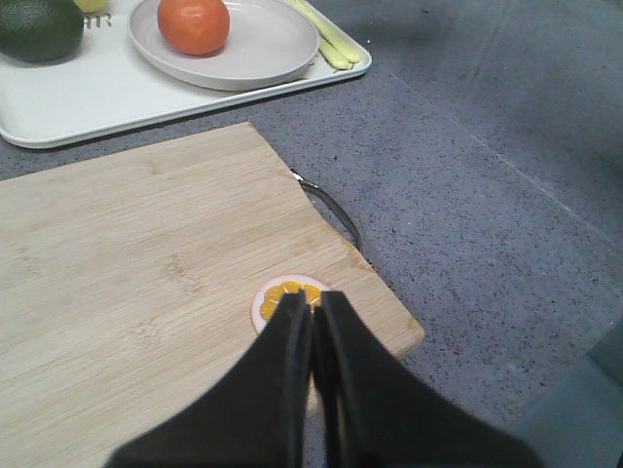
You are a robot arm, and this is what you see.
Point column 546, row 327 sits 344 mm from the camera.
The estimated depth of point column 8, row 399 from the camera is 242 mm.
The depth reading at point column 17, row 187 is 335 mm.
